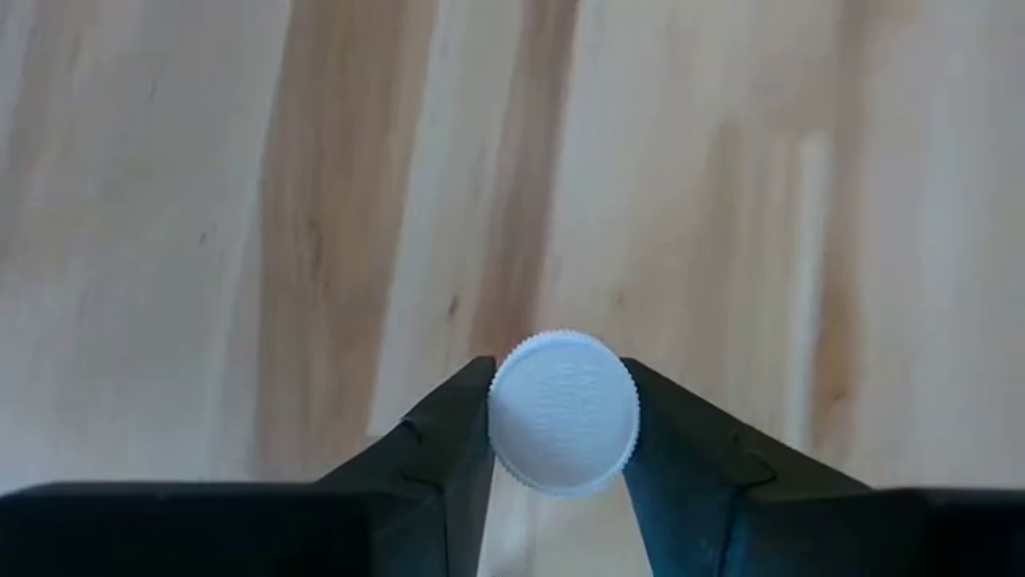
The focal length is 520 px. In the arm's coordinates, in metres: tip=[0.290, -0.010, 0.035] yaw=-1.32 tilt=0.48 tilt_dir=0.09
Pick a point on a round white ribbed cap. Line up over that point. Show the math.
Round white ribbed cap: pixel (564, 411)
Going straight down, the gripper lands at: (563, 383)
Error right in the picture ≈ -0.005 m
Error up in the picture ≈ -0.003 m
Picture right, in the arm's axes = (cos(yaw), sin(yaw)) = (cos(-1.32), sin(-1.32)) = (0.248, -0.969)
Picture up, in the arm's axes = (-sin(yaw), cos(yaw)) = (0.969, 0.248)
Move = error right · picture right + error up · picture up = -0.005 · (0.248, -0.969) + (-0.003) · (0.969, 0.248) = (-0.004, 0.004) m
Goal = tip + move = (0.290, -0.010) + (-0.004, 0.004) = (0.286, -0.006) m
Length of the move = √((-0.004)² + 0.004²) = 0.006 m
Already lined up (within 0.02 m)? 0.006 < 0.02, so yes
